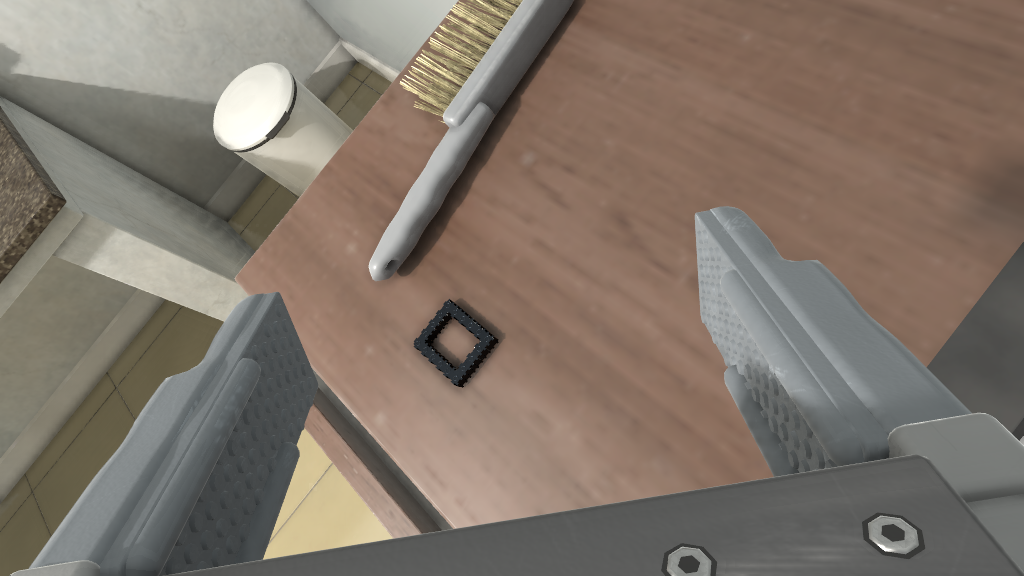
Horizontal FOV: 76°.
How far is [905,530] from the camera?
0.185ft

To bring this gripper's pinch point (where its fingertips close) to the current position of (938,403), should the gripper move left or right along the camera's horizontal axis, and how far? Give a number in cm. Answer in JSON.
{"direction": "right", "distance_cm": 5.7}

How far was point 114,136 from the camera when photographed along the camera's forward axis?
1.699 metres

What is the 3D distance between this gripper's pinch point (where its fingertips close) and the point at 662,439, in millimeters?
237

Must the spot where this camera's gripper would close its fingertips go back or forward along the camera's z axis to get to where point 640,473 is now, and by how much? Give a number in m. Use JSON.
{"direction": "forward", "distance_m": 0.204}

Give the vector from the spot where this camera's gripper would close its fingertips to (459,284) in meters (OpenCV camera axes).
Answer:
(-0.032, -0.006, 0.296)

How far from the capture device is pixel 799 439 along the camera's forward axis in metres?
0.102

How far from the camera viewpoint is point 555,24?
0.488m

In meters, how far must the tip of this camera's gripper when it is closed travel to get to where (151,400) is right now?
0.073

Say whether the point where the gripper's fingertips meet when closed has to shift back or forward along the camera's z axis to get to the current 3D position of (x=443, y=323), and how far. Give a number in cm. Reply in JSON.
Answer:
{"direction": "forward", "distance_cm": 28.7}

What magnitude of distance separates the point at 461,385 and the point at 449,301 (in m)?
0.058

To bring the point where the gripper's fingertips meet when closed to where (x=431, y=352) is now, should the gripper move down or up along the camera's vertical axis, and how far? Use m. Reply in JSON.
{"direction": "down", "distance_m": 0.039}

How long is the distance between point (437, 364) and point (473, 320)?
37 mm

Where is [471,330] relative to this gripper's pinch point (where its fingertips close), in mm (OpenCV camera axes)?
(-22, 24, 270)

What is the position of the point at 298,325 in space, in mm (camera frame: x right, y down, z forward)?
(-163, 29, 497)

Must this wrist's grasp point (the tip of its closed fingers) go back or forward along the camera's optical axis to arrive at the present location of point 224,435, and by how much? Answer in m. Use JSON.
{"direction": "back", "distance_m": 0.044}

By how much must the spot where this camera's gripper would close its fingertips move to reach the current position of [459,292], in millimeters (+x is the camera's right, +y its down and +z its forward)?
(-32, -1, 294)

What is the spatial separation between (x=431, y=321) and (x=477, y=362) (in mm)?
46

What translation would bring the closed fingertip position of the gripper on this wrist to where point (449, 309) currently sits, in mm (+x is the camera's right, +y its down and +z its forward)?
(-38, 11, 283)

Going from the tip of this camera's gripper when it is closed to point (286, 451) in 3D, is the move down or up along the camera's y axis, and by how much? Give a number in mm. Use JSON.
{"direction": "down", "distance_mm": 30}
